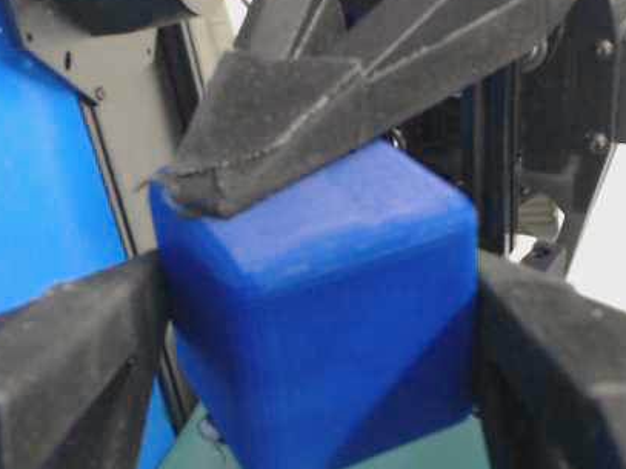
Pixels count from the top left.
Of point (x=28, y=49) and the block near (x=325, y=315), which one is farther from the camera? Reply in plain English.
Point (x=28, y=49) is the farther one.

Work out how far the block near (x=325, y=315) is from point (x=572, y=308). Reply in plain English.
approx 3.0 cm

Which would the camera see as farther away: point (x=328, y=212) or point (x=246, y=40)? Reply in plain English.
point (x=246, y=40)

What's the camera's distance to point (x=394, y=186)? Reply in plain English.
About 13.4 cm.

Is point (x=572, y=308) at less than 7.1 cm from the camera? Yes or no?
no

